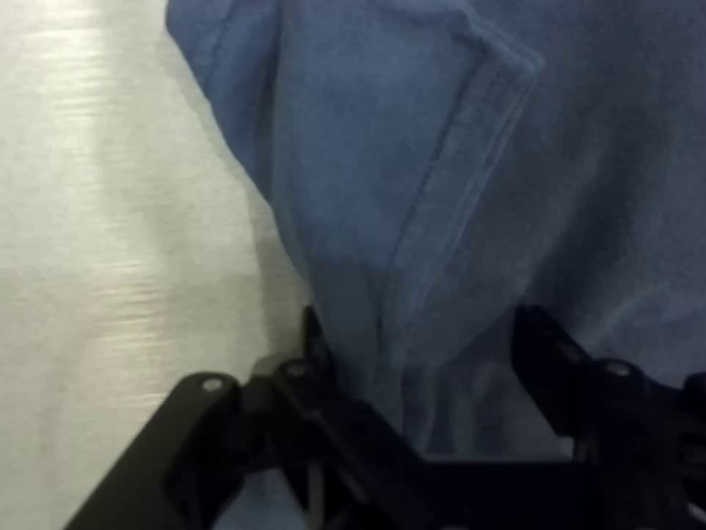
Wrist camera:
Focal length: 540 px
Looking at this photo, what's the depth of point (256, 230), in mm? Roughly is fine. 166 mm
How far apart, point to point, are point (76, 280) and point (371, 141), in mm? Roughly is fine. 100 mm
Okay, point (379, 420) versus point (523, 321): which one's closer to the camera? point (379, 420)
How far does the camera sit from point (371, 141), in mm? Roughly is fine. 149 mm
Work out how far point (659, 196) is from the camera's viewpoint. Answer in mm. Roughly is fine. 159 mm
Point (76, 280) is how far from the camera, in mm? Roughly is fine. 163 mm
Is point (351, 175) less than 280 mm from the camera? Answer yes or no. yes
